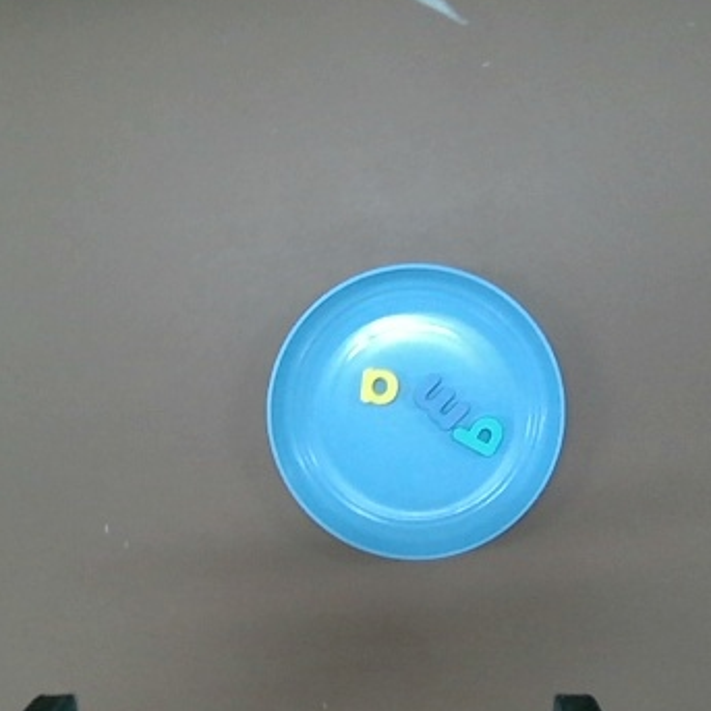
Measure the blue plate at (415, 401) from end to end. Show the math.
True span ≈ 19.7 cm
Endpoints: (268, 412), (564, 412)
Apparent span = 564 - 268 = 296 px
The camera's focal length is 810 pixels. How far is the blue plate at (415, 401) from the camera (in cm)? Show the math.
Distance from the camera = focal length · true span / apparent span = 810 · 19.7 / 296 = 53.9 cm
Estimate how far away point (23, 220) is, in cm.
56.2
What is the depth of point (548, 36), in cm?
53.3
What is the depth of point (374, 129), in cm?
54.4
